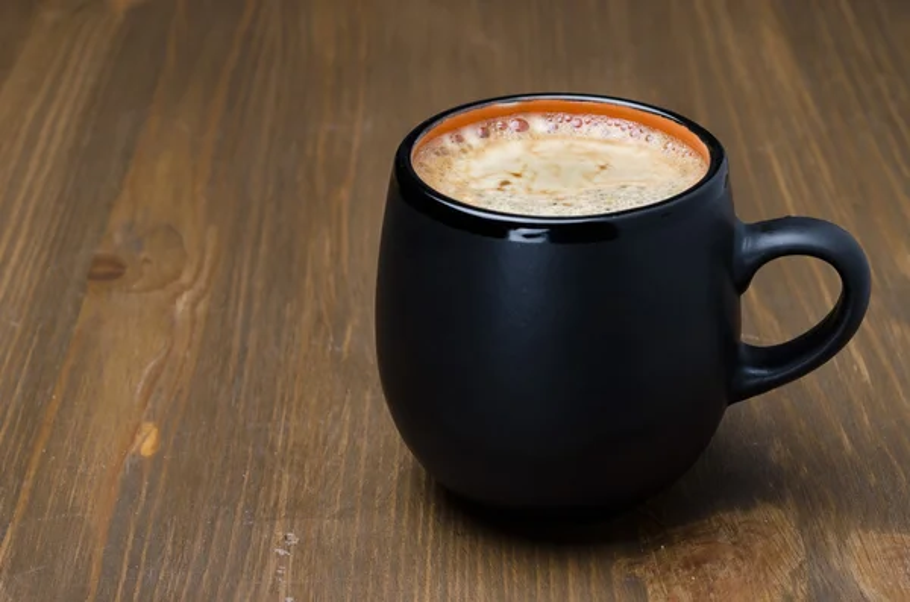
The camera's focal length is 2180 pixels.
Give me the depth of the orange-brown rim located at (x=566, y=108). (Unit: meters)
around 0.600 m
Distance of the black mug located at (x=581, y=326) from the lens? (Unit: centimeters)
around 53.5 cm
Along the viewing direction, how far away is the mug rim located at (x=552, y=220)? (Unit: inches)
around 20.8 in
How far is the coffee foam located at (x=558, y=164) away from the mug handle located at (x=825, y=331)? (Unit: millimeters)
around 84 mm
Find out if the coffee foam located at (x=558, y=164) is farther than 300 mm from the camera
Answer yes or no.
yes
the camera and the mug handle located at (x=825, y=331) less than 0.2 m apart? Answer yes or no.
no
